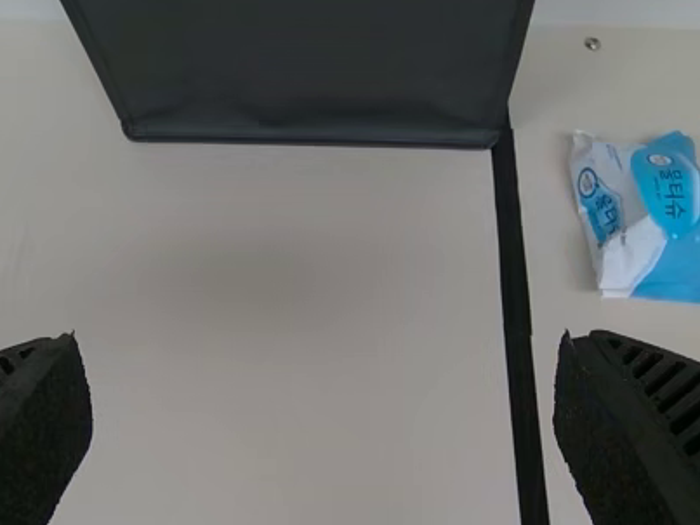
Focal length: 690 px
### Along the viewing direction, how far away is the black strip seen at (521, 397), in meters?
0.445 m.

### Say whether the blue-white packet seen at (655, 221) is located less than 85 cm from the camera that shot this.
Yes.

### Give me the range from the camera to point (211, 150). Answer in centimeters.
54.8 cm.

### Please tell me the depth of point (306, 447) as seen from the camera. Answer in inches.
17.0 in.

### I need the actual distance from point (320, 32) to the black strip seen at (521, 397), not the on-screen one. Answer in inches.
10.8 in.

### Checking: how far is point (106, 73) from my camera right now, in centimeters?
49.8 cm.

